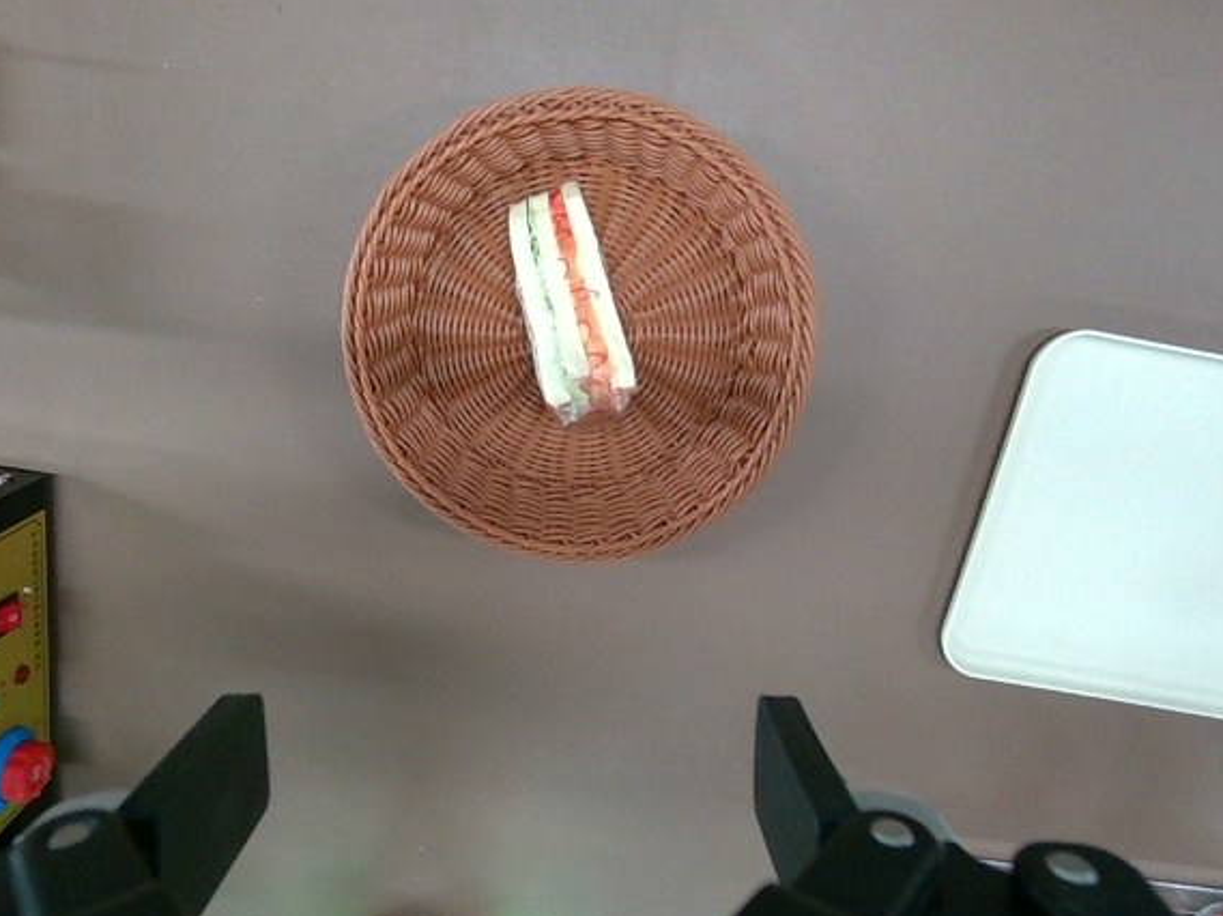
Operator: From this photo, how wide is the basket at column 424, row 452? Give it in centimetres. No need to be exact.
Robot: 29 cm
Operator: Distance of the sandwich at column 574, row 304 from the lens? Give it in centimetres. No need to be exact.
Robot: 47 cm
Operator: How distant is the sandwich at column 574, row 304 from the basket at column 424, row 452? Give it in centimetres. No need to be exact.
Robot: 16 cm
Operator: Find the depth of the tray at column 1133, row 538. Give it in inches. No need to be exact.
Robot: 24 in
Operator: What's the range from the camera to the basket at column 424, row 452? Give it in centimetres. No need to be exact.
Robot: 55 cm
